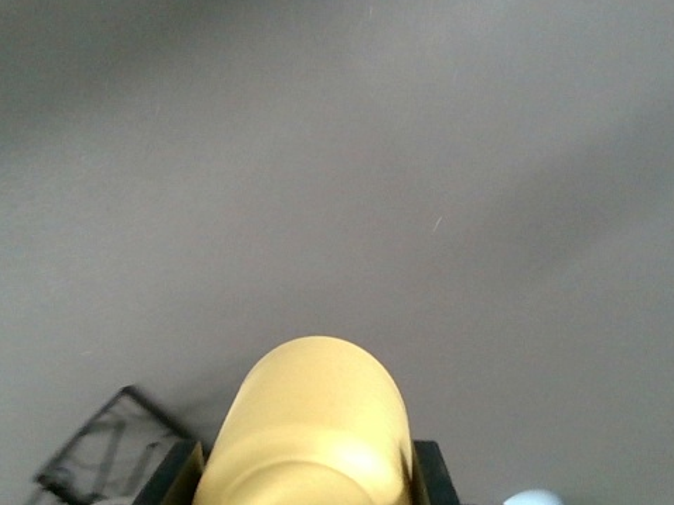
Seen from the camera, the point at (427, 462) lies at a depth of 140 millimetres.
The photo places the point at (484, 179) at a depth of 473 millimetres.
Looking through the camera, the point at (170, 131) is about 446 millimetres away.
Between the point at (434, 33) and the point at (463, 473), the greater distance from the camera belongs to the point at (463, 473).
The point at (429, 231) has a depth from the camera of 480 millimetres.
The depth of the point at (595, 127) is 470 millimetres.
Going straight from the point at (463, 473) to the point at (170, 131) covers 426 millimetres.
